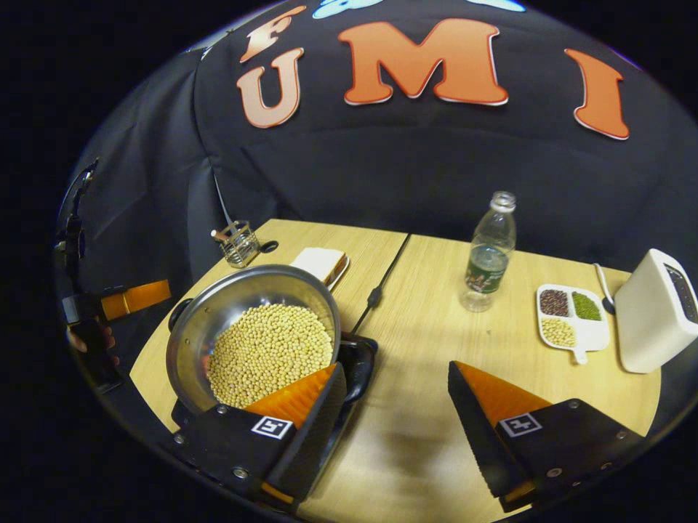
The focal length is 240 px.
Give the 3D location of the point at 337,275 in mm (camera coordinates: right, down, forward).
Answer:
(-25, 34, 500)

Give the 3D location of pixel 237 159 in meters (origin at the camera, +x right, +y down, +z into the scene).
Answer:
(-0.457, -0.443, 0.756)

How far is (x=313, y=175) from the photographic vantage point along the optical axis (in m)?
0.669

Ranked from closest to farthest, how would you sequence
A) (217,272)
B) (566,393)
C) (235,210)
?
(566,393) → (217,272) → (235,210)

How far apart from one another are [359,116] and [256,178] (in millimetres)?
489

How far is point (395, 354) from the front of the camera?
1.113ft

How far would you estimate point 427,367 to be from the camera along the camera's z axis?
0.307 meters

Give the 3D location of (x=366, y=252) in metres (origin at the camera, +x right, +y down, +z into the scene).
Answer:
(0.043, -0.025, 0.570)

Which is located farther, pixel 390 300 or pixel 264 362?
pixel 390 300

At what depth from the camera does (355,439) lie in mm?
236

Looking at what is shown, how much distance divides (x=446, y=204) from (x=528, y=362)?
1.508ft

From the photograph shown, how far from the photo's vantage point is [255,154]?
0.703 meters

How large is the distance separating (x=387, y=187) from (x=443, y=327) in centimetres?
43.0

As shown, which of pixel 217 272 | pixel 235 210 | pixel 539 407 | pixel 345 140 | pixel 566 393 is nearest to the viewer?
pixel 539 407

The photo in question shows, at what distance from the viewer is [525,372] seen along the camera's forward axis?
9.52 inches

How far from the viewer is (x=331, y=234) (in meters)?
0.668

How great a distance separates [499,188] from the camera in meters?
0.442

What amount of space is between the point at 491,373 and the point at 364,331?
0.748 feet

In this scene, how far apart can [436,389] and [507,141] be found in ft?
1.840

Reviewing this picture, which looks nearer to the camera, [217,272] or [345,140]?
[345,140]

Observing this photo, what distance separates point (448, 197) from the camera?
0.528m

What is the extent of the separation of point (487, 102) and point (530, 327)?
52.4 cm

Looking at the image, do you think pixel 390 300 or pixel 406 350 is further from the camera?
pixel 390 300
